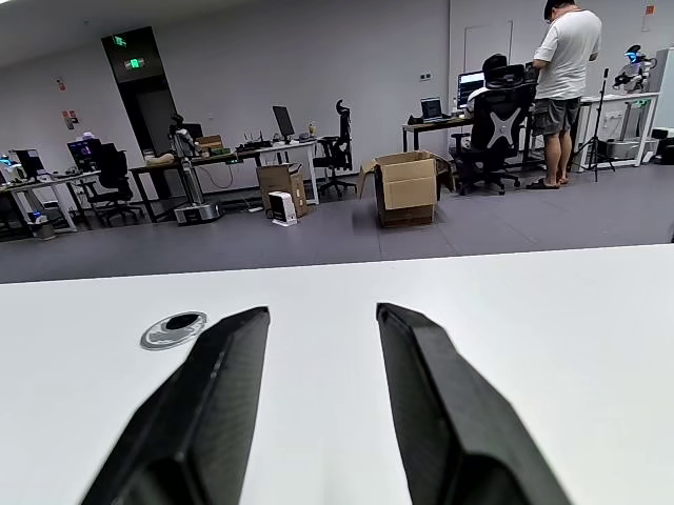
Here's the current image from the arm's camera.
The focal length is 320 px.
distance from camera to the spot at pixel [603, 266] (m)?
0.337 metres.
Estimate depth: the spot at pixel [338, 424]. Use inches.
8.1 inches.
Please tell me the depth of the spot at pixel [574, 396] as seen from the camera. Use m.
0.204 metres.
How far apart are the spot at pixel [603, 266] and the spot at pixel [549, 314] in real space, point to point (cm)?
12.1 centimetres.
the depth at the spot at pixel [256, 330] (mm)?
86 millimetres.
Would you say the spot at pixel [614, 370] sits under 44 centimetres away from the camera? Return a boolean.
True
